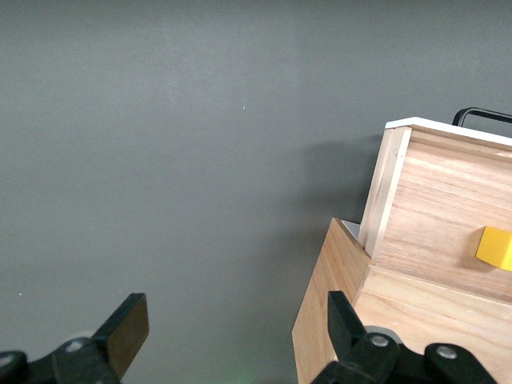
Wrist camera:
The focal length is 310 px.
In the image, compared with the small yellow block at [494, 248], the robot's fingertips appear lower.
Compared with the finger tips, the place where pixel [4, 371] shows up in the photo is lower.
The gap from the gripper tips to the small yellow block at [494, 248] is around 0.42m.
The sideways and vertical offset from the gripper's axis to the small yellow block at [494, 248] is 0.33m to the right and 0.03m down.
